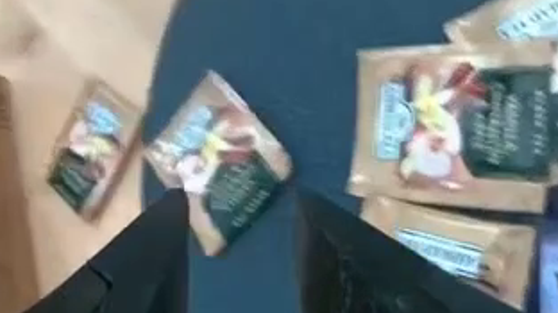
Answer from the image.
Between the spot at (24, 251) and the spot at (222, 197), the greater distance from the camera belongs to the spot at (24, 251).
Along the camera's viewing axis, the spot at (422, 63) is 10.3 inches out.
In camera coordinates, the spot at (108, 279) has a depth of 2.7 inches.
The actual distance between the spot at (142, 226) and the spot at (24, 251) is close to 12.5 inches.
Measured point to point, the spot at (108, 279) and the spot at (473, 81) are 8.3 inches apart.
